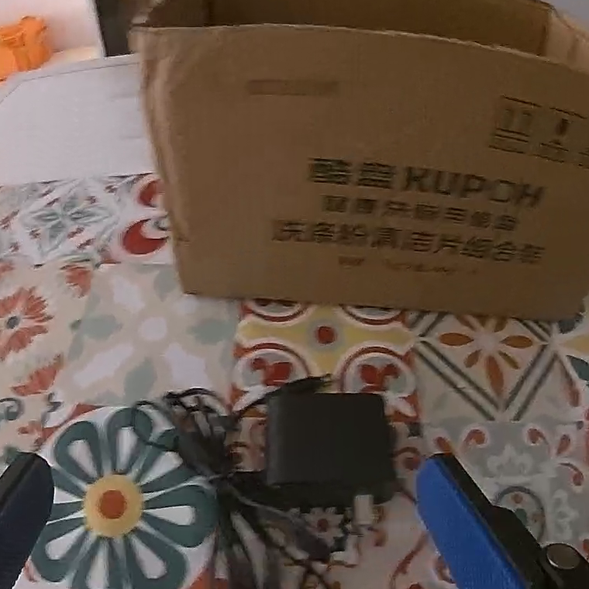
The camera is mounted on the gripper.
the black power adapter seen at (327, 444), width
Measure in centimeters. 5 centimeters
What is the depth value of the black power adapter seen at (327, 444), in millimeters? 179 millimeters
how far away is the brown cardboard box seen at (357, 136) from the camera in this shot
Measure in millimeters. 167 millimeters
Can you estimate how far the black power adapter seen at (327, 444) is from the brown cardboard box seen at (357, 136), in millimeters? 119 millimeters
